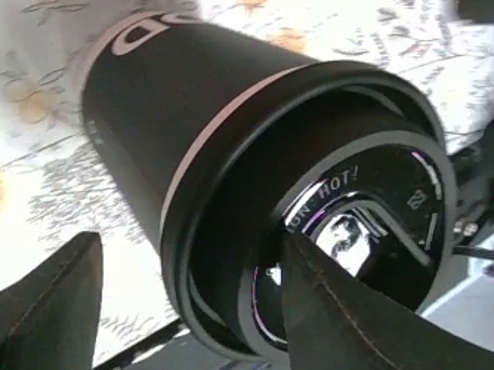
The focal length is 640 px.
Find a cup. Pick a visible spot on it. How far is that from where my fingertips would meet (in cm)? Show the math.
Where the fingertips would meet: at (193, 238), depth ≈ 14.9 cm
Cup: at (238, 153), depth ≈ 14.2 cm
Forward = object depth - fingertip depth = 14.2 - 14.9 = -0.7 cm
Right of the fingertips ≈ 1.0 cm
Down from the fingertips ≈ -2.0 cm
Distance = √(forward² + right² + down²) = √((-0.7)² + 1.0² + (-2.0)²) = 2.3 cm
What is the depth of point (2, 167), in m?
0.236
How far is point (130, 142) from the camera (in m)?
0.182
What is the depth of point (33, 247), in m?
0.258
